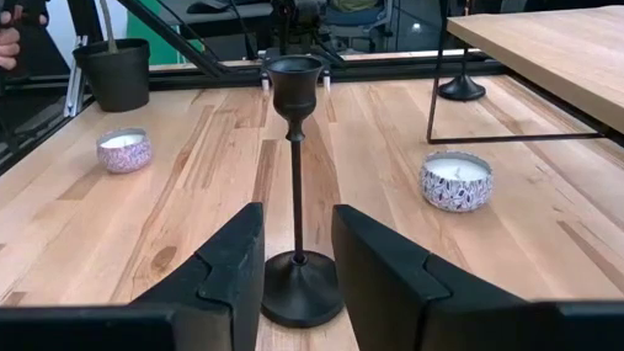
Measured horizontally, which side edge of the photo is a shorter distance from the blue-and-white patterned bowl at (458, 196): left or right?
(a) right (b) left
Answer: a
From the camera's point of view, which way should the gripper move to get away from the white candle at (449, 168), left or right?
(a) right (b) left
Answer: b
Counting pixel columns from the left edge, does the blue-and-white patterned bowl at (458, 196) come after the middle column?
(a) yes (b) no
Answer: a
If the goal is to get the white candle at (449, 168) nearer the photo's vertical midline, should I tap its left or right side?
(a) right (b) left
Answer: a
